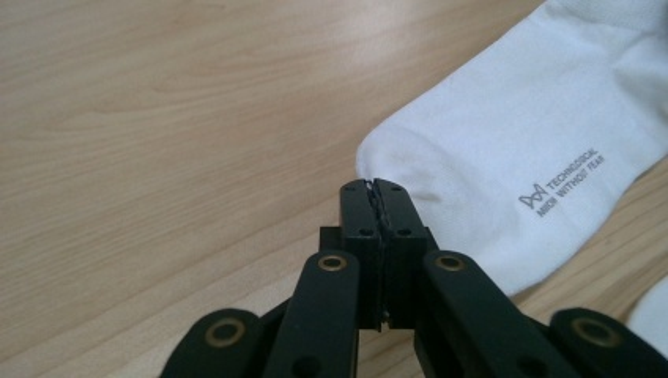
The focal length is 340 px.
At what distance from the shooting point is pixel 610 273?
12.3cm

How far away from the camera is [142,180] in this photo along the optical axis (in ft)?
0.493

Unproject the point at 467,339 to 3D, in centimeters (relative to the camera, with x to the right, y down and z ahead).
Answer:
(2.1, 2.3, 5.3)

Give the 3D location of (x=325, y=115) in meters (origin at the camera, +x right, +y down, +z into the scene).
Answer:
(-0.004, -0.035, 0.164)

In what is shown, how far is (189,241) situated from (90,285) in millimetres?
39

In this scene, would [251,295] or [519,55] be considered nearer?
[251,295]

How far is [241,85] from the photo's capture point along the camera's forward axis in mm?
176

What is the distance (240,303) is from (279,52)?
0.132 metres

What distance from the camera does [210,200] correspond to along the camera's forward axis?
14.4 centimetres

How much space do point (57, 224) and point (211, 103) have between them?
0.085 metres

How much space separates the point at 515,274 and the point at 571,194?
0.147ft

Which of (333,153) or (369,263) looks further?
(333,153)

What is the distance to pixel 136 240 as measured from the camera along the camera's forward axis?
0.448ft

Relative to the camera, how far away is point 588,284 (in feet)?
0.398

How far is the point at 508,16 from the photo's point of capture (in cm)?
19.4

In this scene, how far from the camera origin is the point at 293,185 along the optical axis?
5.75 inches

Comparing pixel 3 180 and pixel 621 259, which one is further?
pixel 3 180

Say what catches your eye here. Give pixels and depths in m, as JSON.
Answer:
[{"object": "sock", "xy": [504, 158], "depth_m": 0.134}]
